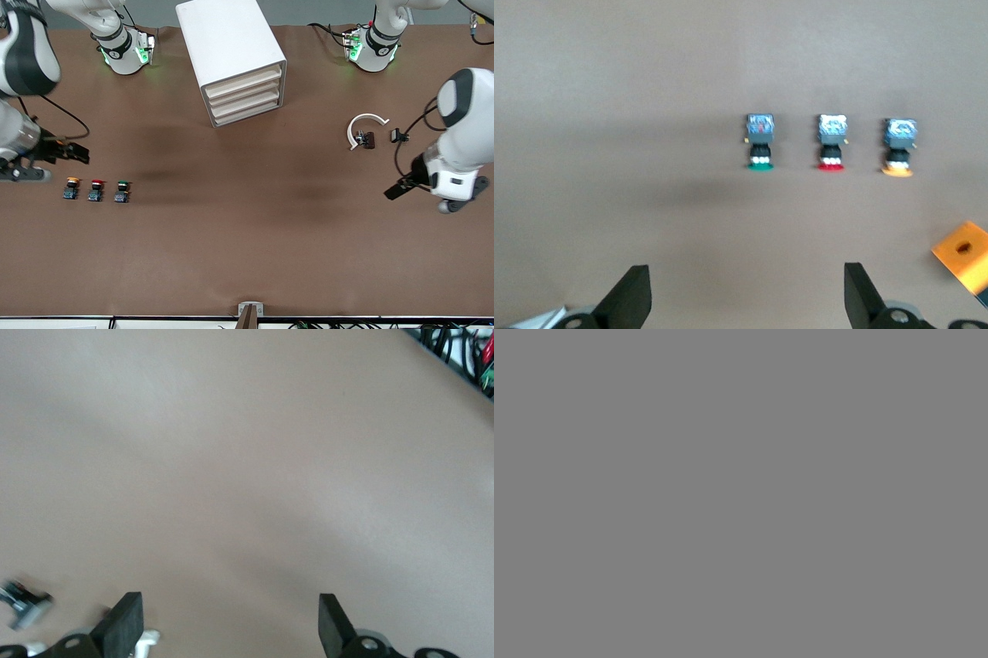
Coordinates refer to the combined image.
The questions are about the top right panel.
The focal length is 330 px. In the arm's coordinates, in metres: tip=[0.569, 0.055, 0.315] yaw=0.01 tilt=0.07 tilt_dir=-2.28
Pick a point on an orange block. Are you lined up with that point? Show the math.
Orange block: at (976, 264)
Where the gripper would land: (769, 157)
Gap right in the image ≈ 0.267 m
Gap up in the image ≈ -0.133 m
Image right, in the arm's axes = (cos(yaw), sin(yaw)) = (cos(0.01), sin(0.01)) = (1.000, 0.010)
Image up, in the arm's axes = (-sin(yaw), cos(yaw)) = (-0.010, 1.000)
Move = gap right × image right + gap up × image up = 0.267 × (1.000, 0.010) + (-0.133) × (-0.010, 1.000) = (0.268, -0.130) m
Goal = tip + move = (0.569, 0.055) + (0.268, -0.130) = (0.837, -0.075) m
Distance to move = √(0.268² + (-0.130)²) = 0.298 m
Lined up (within 0.02 m)? 0.298 ≥ 0.02, so no
